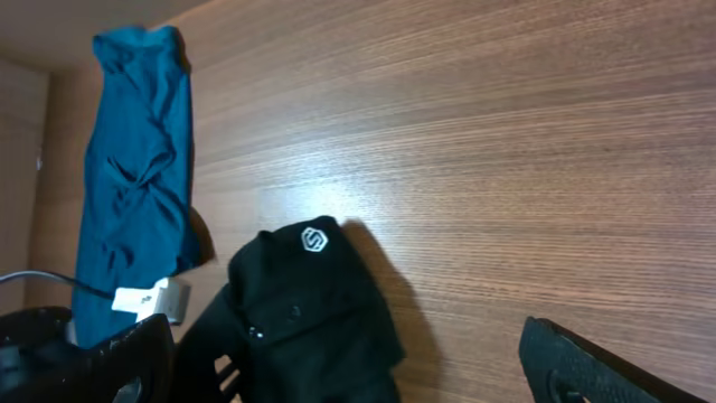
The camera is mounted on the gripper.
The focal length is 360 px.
What depth does the camera see pixel (250, 263) at? Give it in meters. That's 0.280 m.
Let me know the depth of pixel (65, 40). Give it in meters. Looks like 0.629 m.
If I drew a straight line from pixel (65, 40) to pixel (657, 307), how long would it be? Give it in meters. I get 0.881 m.
What's the distance from my viewpoint to pixel (95, 368)? Give it in meters. Around 0.066 m.
